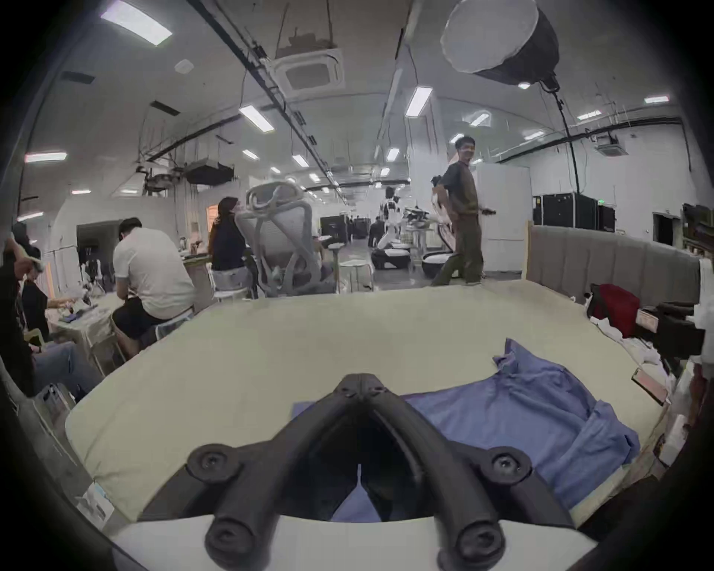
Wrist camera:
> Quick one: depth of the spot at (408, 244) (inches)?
164.7 in
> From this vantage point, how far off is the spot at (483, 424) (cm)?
28.8 cm
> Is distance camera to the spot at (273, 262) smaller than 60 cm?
no
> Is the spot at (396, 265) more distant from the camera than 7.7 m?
no
